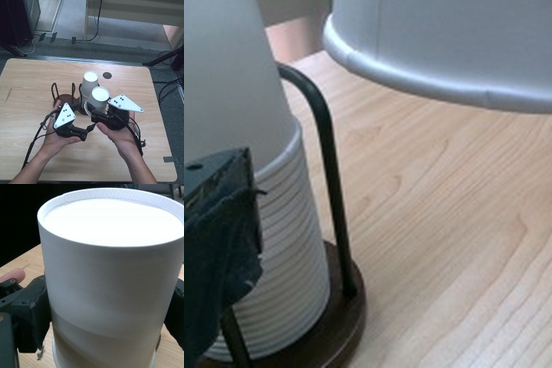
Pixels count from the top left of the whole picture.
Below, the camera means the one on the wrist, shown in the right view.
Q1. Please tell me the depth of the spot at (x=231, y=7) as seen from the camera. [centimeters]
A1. 15.5cm

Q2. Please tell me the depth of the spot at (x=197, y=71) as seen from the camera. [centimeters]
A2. 15.4cm

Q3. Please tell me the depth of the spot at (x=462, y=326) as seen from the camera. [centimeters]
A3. 24.3cm

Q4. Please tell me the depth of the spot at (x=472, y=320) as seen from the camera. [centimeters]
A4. 24.5cm

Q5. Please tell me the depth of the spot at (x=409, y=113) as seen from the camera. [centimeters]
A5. 43.7cm

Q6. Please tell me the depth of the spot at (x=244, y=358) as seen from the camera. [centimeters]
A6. 20.7cm

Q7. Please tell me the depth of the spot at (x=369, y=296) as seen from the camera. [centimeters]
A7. 26.6cm

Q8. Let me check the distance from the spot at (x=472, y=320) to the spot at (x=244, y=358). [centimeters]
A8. 11.4cm

